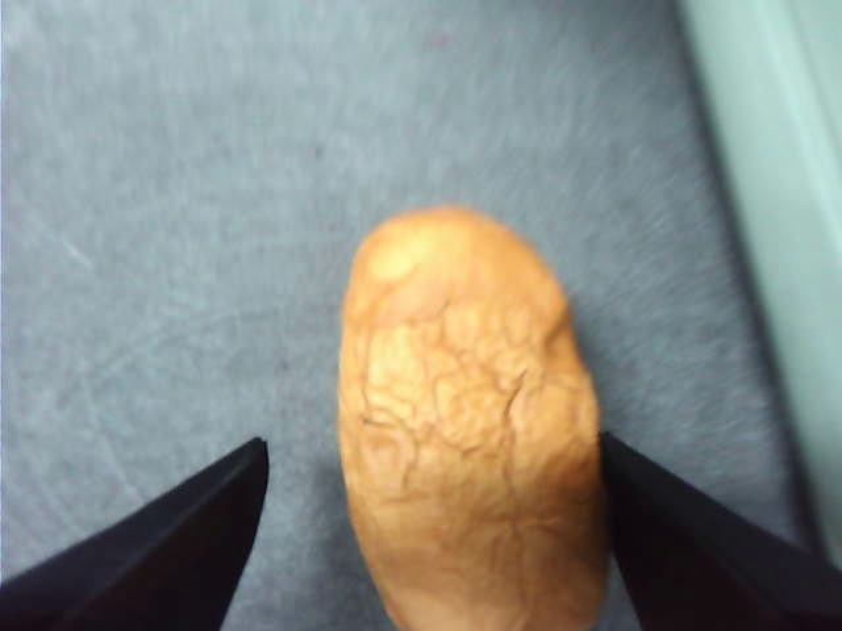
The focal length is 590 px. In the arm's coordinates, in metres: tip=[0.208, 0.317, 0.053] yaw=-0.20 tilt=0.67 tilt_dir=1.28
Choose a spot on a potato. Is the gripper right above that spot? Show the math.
Potato: at (461, 422)
Where the gripper would land: (436, 455)
Gap right in the picture ≈ 0.001 m
Gap up in the picture ≈ 0.004 m
Picture right, in the arm's axes = (cos(yaw), sin(yaw)) = (cos(-0.20), sin(-0.20)) = (0.980, -0.199)
Picture up, in the arm's axes = (-sin(yaw), cos(yaw)) = (0.199, 0.980)
Move = gap right × picture right + gap up × picture up = 0.001 × (0.980, -0.199) + 0.004 × (0.199, 0.980) = (0.002, 0.004) m
New position = tip + move = (0.208, 0.317) + (0.002, 0.004) = (0.210, 0.321) m
Length of the move = √(0.002² + 0.004²) = 0.004 m
Lined up (within 0.02 m)? 0.004 < 0.02, so yes
